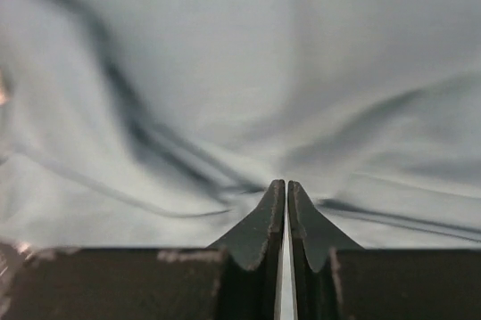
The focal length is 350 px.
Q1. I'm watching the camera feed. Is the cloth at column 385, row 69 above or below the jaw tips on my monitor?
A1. Above.

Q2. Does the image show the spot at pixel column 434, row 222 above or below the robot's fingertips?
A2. Below.

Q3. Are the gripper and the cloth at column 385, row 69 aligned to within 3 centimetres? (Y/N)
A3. N.

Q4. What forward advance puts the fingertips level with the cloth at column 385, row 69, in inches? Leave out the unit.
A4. 2.3

